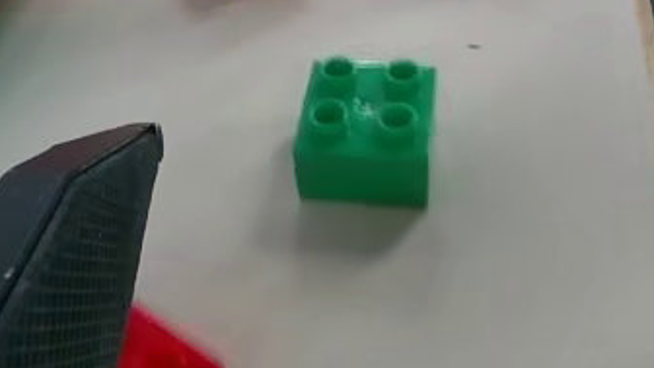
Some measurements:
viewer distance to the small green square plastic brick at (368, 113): 0.189m
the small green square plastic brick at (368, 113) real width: 0.032m
